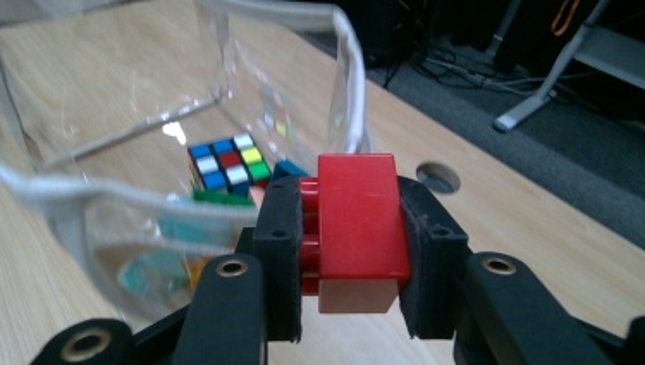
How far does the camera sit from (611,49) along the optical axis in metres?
1.555

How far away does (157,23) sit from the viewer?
0.563 metres

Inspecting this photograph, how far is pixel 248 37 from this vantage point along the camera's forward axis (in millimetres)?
571

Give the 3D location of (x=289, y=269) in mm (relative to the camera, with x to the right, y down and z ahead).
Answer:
(-6, 17, 72)

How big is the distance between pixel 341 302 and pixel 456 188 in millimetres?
351

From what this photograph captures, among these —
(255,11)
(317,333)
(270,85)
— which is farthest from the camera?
(270,85)

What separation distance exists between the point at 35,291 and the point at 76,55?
13.37 inches

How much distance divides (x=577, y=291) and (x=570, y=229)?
7.7cm

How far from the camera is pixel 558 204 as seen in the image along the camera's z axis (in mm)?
416

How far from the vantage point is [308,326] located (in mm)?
284

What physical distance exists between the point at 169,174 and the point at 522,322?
35.8cm

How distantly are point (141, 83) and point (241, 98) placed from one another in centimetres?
12.5

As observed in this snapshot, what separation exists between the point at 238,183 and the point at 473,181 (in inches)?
10.53

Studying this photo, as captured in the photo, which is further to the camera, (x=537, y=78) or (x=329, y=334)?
(x=537, y=78)

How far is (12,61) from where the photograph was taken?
1.477 ft

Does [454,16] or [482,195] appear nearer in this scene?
[482,195]

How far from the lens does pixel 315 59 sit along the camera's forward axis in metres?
0.551

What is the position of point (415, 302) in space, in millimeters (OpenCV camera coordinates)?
(19, 24, 76)

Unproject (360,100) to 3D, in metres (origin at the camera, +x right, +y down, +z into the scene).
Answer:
(0.015, -0.034, 0.155)

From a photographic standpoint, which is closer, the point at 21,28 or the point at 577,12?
the point at 21,28

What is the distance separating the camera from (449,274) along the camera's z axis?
0.239ft

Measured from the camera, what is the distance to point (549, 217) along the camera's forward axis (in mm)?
400

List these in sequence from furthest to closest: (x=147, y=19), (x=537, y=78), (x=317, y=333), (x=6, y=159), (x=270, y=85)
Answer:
(x=537, y=78) > (x=147, y=19) > (x=270, y=85) > (x=6, y=159) > (x=317, y=333)
